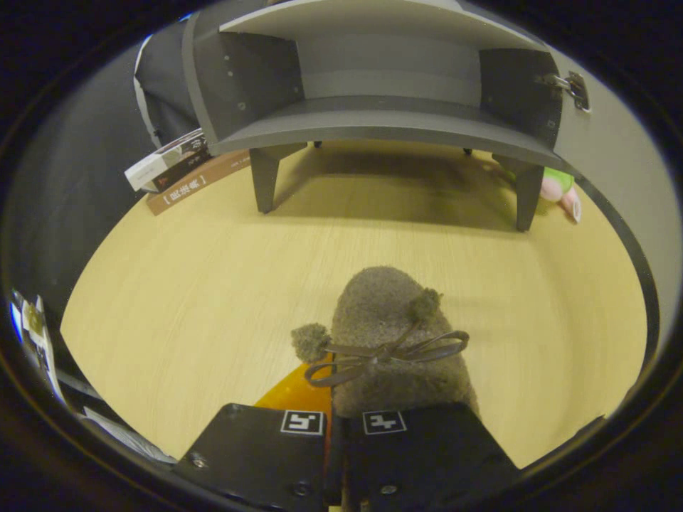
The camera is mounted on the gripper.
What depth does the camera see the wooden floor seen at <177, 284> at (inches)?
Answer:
The camera is 8.5 in from the wooden floor seen at <177, 284>.
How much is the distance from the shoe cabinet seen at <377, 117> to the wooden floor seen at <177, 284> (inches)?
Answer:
Just about 12.2 in.
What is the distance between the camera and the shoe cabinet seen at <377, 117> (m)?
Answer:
0.198 m, roughly.
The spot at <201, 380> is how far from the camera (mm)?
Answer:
132 mm from the camera.
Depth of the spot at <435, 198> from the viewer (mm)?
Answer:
Somewhere near 288 mm.
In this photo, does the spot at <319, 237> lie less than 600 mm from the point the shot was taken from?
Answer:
Yes.
